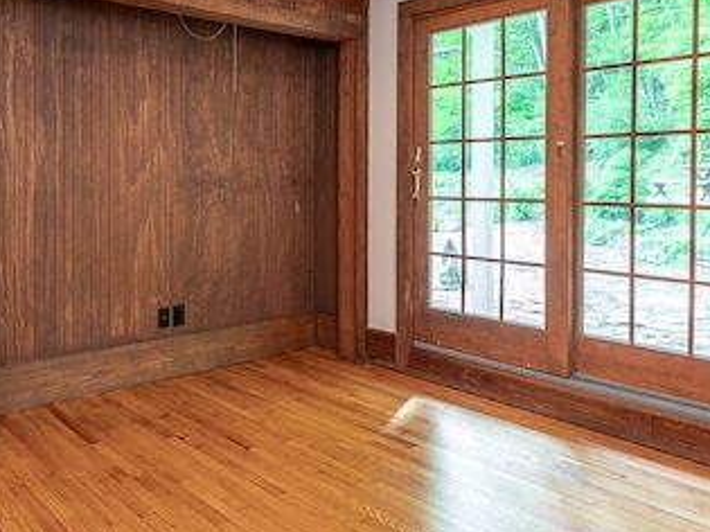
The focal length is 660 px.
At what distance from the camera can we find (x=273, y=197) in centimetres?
455

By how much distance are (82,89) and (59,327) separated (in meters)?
1.35

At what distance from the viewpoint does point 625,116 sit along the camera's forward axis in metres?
3.50

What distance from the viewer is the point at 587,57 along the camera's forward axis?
11.8 ft

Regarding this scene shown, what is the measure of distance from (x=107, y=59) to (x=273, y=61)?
125 cm

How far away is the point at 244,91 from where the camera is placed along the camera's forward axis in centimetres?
428

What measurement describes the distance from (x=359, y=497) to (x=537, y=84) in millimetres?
2356

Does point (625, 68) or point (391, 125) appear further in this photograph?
point (391, 125)

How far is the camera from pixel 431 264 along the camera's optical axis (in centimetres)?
435

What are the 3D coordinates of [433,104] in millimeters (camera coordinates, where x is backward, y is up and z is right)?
(-4209, 1023, 472)

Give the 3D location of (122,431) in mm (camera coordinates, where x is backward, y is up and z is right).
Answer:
(-3198, -805, -1146)

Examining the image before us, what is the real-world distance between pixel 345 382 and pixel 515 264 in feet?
3.95

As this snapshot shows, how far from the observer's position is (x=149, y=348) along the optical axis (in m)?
3.93

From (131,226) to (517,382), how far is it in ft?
7.68

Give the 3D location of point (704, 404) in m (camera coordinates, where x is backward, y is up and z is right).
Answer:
(-3.39, -0.60, 1.53)

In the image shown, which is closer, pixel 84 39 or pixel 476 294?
pixel 84 39

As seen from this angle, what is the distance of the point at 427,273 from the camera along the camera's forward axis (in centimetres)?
437

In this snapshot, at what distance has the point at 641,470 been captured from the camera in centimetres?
319

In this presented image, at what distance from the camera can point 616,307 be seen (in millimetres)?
3645

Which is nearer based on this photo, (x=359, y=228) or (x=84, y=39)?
(x=84, y=39)

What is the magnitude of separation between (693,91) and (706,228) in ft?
2.08
